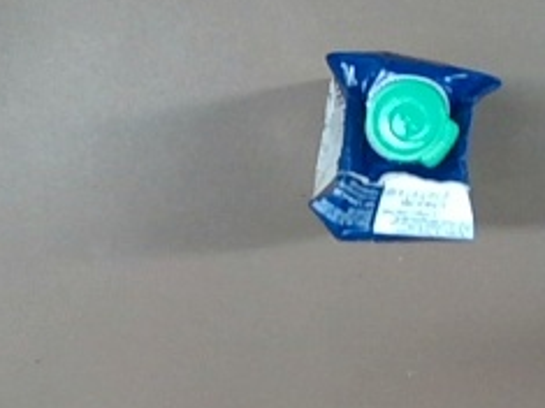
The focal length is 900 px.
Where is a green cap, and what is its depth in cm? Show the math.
Position in the image: (409, 119)
Opposite edges: (368, 116), (456, 123)
Size in pixels = √((456 - 368)² + (123 - 116)²) = 88 px
Actual size ≈ 3.3 cm
Depth = focal length · actual size / size in pixels = 900 · 3.3 / 88 = 33.8 cm
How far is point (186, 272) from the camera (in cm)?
56.5
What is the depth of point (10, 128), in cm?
55.3
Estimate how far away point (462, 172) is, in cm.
34.5
